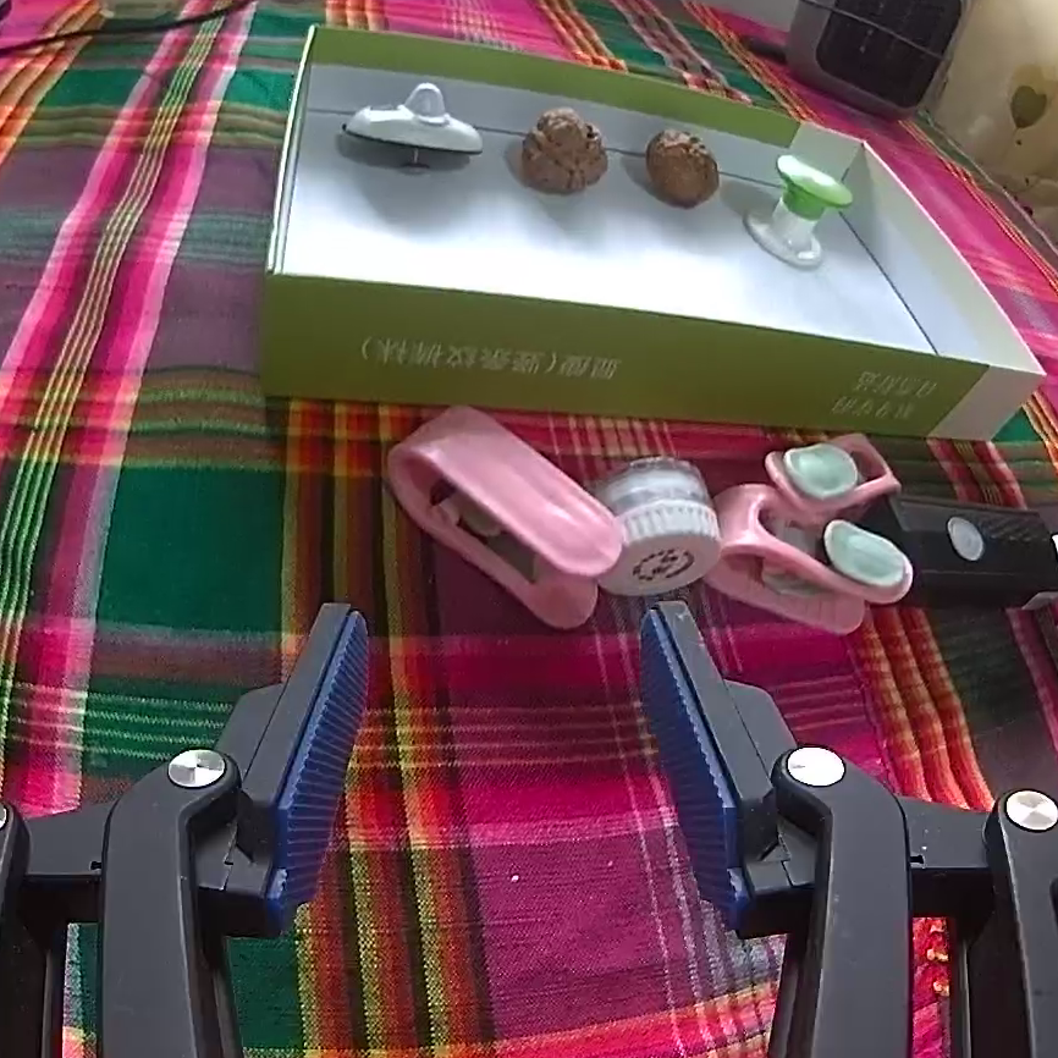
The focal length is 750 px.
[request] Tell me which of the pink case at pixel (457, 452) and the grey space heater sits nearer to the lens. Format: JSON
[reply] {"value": "pink case"}
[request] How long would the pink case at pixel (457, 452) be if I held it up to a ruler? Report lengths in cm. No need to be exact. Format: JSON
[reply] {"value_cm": 4}
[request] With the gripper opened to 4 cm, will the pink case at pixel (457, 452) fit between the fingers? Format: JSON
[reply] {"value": true}
